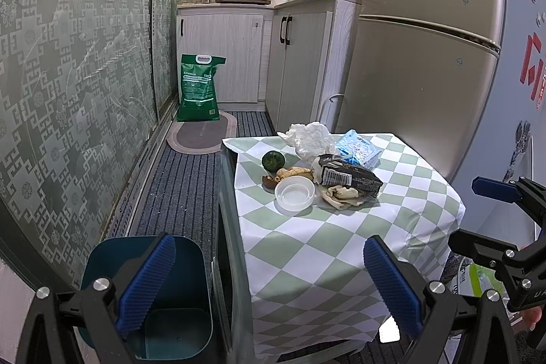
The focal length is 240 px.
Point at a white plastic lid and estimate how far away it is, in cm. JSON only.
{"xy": [294, 194], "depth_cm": 24.5}
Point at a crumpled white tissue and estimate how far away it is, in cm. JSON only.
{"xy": [310, 139], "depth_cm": 30.0}
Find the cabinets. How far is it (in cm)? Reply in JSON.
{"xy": [230, 49], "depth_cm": 130.6}
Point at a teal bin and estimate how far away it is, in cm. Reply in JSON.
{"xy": [169, 298], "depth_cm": 47.7}
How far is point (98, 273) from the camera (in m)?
0.32
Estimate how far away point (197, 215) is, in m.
0.80
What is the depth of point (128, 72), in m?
0.66
